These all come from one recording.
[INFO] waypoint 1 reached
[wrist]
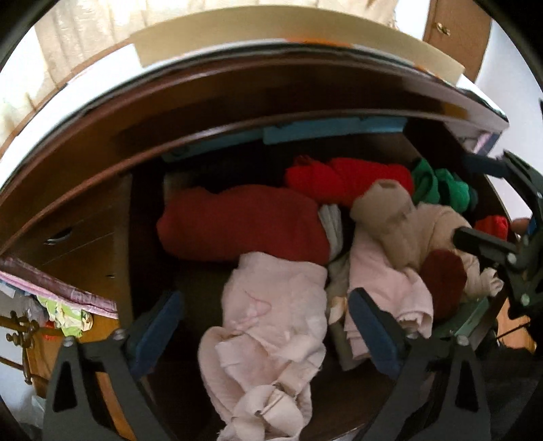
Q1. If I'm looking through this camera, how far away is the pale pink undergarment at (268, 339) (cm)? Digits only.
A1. 10.1

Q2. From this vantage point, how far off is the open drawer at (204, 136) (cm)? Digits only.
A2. 11.2

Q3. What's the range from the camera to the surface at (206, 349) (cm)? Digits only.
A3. 10.5

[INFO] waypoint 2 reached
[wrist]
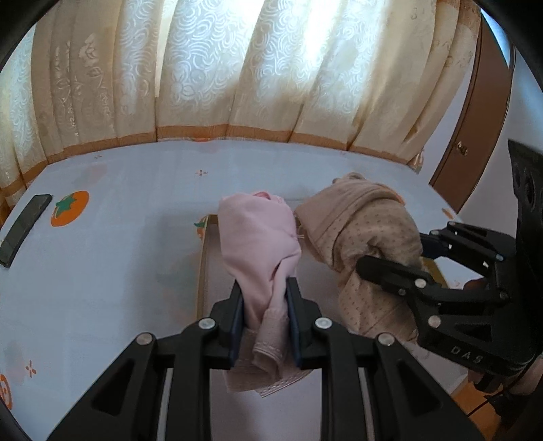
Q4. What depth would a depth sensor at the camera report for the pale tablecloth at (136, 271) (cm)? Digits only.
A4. 15.7

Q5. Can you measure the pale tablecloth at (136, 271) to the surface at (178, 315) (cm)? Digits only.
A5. 5.9

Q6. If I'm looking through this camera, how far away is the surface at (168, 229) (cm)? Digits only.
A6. 20.0

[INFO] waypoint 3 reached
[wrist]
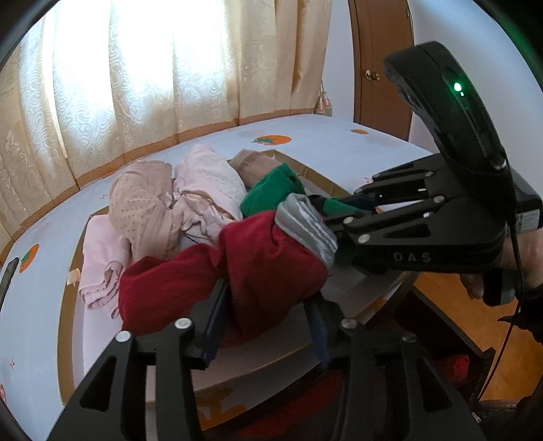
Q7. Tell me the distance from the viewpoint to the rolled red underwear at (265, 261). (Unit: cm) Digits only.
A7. 9.3

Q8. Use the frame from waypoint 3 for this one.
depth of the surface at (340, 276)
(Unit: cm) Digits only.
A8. 14.3

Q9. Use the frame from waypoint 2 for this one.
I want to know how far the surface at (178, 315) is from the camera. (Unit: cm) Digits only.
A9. 14.0

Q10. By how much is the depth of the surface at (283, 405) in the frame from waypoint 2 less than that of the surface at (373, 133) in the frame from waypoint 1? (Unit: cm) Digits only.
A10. 14.2

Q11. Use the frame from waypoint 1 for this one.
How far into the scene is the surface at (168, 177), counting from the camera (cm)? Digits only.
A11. 20.2

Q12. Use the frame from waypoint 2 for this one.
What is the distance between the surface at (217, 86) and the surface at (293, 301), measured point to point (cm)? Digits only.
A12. 37.4

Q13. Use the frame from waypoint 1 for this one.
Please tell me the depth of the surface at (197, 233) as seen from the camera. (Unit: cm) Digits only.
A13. 13.9

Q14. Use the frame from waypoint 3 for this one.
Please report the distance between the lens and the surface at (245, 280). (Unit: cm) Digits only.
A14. 9.3

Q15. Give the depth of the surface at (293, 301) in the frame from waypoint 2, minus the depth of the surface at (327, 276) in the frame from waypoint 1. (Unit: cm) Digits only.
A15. -6.2

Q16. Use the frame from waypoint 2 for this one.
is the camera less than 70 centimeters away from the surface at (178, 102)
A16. yep

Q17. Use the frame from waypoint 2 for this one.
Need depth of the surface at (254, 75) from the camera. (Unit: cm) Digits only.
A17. 29.4

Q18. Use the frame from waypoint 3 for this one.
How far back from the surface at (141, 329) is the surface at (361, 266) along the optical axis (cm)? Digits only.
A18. 5.9

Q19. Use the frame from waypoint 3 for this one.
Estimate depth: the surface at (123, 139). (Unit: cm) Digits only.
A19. 36.5

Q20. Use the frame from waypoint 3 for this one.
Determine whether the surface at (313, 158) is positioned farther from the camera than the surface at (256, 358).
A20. yep

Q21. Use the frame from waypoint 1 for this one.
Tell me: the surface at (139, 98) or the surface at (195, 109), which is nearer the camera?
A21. surface at (139, 98)

